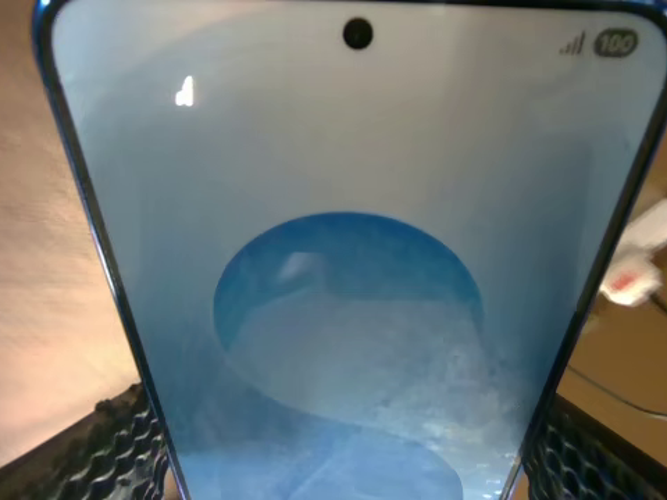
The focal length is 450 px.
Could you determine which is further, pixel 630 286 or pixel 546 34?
pixel 630 286

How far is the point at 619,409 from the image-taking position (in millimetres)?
758

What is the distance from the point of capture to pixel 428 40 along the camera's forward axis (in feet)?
0.17

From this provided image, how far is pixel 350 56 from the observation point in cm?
5.2

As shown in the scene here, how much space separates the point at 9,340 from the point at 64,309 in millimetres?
23

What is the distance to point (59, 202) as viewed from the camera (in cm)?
13.5

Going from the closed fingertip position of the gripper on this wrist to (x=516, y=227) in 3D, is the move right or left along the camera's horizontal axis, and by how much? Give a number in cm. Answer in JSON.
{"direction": "right", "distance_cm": 2.2}

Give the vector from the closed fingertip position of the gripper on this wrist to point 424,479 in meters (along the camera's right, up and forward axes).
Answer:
(0.016, -0.016, 0.001)

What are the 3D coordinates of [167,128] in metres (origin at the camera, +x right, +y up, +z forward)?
(-0.021, 0.016, 0.059)

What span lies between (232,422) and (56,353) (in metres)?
0.14

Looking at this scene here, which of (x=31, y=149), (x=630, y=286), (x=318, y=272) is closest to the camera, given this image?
(x=318, y=272)

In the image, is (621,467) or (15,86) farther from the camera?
(15,86)

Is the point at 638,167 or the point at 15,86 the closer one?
the point at 638,167

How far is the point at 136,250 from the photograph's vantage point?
7.0 cm

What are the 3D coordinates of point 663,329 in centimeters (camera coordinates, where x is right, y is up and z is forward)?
(56.4, -13.7, 73.7)

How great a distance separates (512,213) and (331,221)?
0.083 feet

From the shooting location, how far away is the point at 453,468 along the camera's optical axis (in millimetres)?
94

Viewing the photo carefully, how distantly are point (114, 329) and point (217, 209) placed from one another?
154mm

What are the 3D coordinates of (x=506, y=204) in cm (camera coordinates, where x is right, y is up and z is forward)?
(2.4, 0.6, 6.1)

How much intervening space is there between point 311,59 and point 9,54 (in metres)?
0.09

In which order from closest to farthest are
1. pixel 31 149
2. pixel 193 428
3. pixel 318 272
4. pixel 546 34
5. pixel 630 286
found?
pixel 546 34 → pixel 318 272 → pixel 193 428 → pixel 31 149 → pixel 630 286

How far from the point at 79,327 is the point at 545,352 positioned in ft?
0.57

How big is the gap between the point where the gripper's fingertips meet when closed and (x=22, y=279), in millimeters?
122

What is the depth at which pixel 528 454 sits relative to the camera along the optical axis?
0.295 feet

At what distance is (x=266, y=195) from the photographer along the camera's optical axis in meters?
0.06

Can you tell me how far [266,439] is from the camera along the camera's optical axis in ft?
0.30

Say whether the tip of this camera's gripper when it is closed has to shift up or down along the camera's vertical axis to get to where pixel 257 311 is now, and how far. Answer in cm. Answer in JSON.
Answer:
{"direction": "up", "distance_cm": 2.4}
